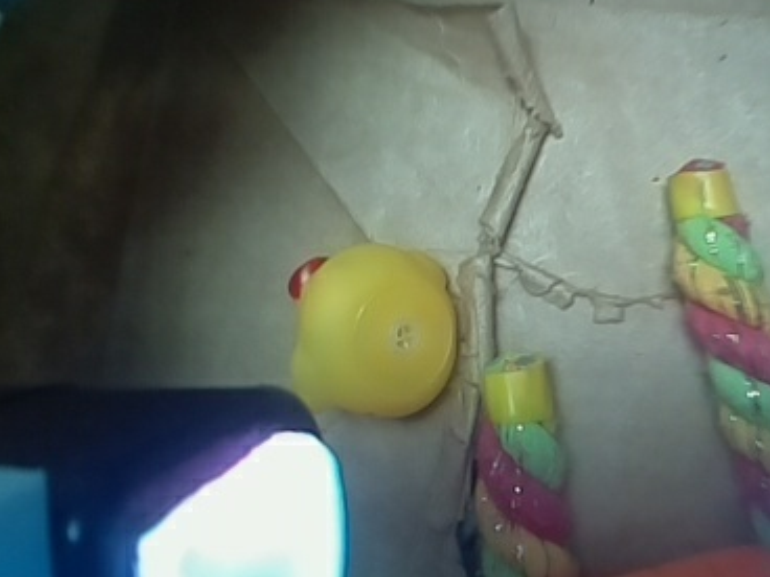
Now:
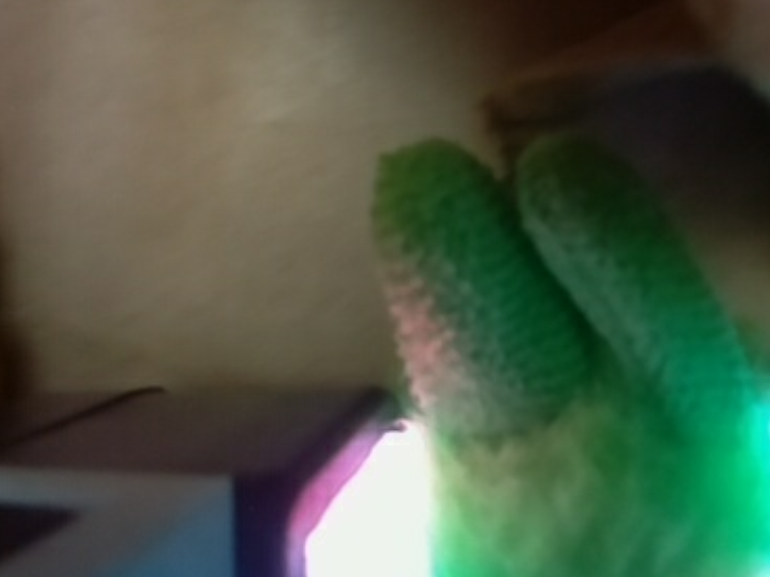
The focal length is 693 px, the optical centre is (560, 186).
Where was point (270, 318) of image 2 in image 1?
out of view
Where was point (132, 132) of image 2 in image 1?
out of view
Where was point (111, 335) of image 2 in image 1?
out of view
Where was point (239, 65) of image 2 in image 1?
out of view
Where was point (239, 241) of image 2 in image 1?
out of view
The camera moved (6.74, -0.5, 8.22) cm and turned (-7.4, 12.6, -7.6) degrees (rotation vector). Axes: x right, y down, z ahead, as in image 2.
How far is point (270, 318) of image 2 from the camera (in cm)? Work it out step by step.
Match in image 1: out of view, so can't triangulate
Estimated depth ≈ 7.3 cm
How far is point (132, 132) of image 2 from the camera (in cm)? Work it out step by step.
Match in image 1: out of view, so can't triangulate
Estimated depth ≈ 7.1 cm
